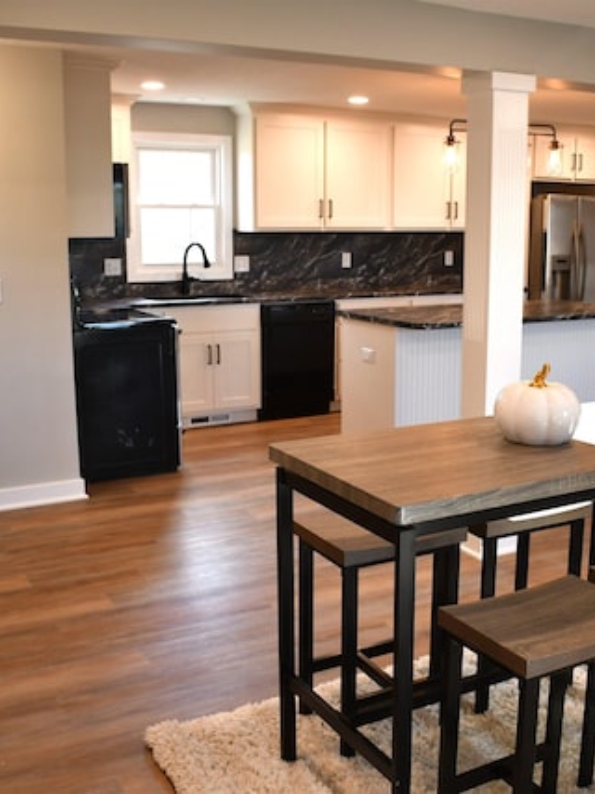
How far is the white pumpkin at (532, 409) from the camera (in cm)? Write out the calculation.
Edges: (494, 404), (580, 404)
Actual span ≈ 22.5 cm
Apparent span = 580 - 494 = 86 px
Focal length ≈ 930 px
Distance from the camera = focal length * actual span / apparent span = 930 * 22.5 / 86 = 243.3 cm
